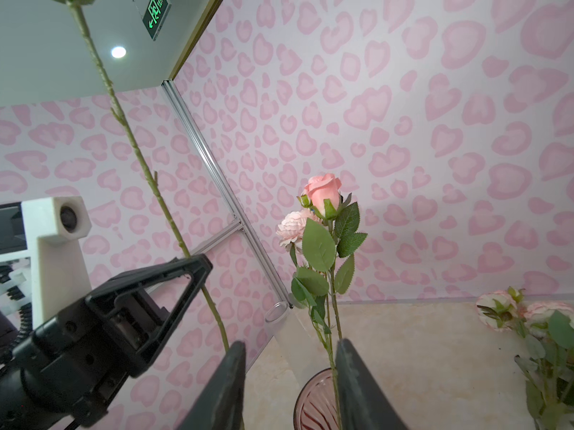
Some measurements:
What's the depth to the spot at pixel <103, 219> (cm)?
approx. 69.0 centimeters
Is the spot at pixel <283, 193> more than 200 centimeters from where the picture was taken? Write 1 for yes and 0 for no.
0
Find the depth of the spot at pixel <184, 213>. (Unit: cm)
approx. 84.9 centimeters
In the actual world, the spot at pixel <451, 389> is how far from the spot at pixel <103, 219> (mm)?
approx. 909 millimeters
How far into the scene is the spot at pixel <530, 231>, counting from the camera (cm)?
approx. 48.8 centimeters
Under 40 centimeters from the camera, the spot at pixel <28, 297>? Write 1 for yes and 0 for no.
1
